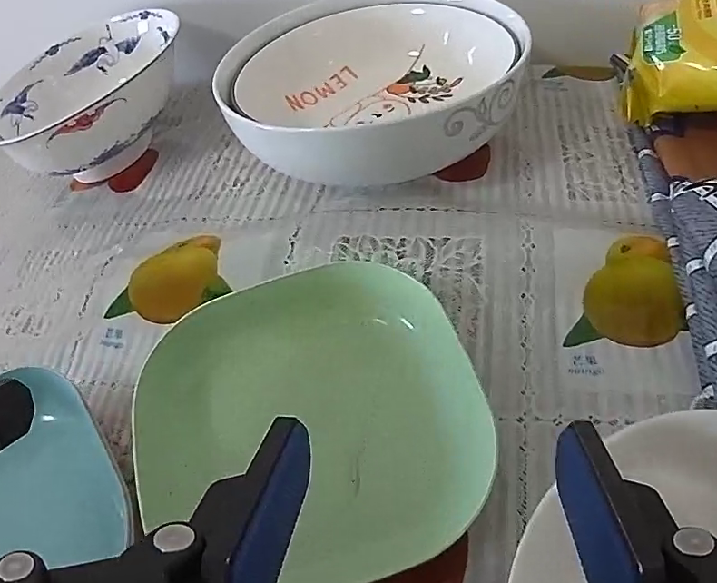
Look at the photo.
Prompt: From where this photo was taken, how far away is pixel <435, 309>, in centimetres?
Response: 23.9cm

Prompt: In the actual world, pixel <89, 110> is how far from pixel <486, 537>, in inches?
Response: 12.9in

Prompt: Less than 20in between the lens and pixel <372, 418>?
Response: yes

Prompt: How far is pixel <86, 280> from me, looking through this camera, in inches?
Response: 12.9in

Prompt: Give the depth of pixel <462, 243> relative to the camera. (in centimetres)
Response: 28.3cm

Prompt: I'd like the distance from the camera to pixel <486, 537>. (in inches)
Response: 7.7in

